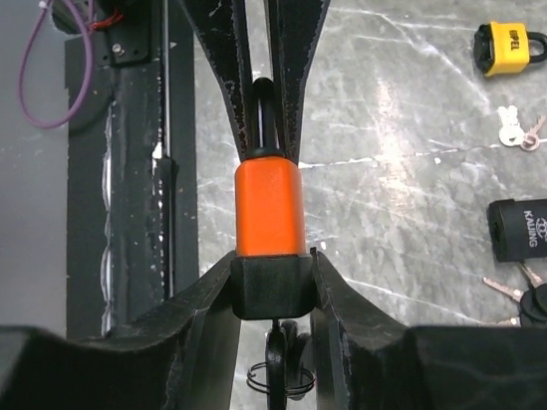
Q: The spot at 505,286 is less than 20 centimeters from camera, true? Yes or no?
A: No.
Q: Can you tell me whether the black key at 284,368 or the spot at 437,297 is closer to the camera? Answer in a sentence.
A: I'd say the black key at 284,368.
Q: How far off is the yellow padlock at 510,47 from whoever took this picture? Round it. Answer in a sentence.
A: I'd estimate 36 centimeters.
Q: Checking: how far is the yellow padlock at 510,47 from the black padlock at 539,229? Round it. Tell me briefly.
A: About 18 centimeters apart.
